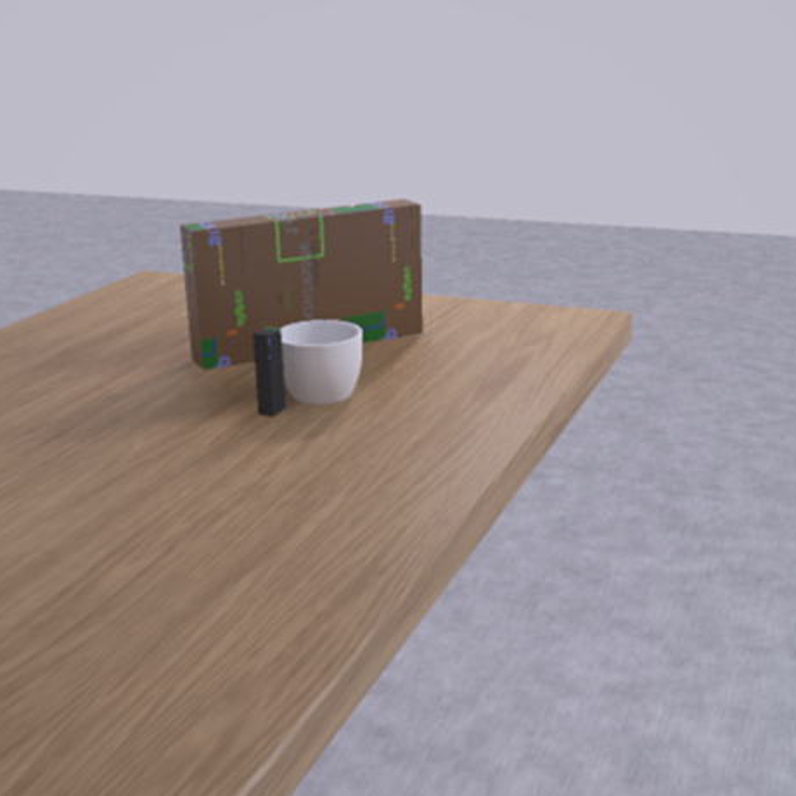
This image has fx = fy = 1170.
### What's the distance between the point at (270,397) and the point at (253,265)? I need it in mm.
149 millimetres.

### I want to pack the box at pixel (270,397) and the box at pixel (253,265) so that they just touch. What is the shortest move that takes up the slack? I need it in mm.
108 millimetres.

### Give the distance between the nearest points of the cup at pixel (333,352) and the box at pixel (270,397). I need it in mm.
8 millimetres.

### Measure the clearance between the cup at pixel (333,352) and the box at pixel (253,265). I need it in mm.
68 millimetres.

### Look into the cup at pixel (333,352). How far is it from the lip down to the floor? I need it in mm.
46 millimetres.

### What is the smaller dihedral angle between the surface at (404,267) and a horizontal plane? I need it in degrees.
90°.

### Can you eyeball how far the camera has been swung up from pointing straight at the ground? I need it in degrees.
70°.

